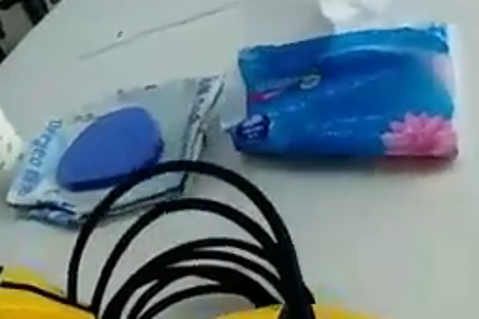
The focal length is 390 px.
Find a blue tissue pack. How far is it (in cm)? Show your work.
Location: (369, 92)
Edge pixels: (343, 32), (343, 155)
Apparent size = 155 - 32 = 123 px
Actual size: about 6.9 cm
Depth = focal length * actual size / apparent size = 390 * 6.9 / 123 = 21.9 cm
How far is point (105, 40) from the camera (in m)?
0.547
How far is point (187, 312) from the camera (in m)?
0.185
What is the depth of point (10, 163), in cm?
31.9
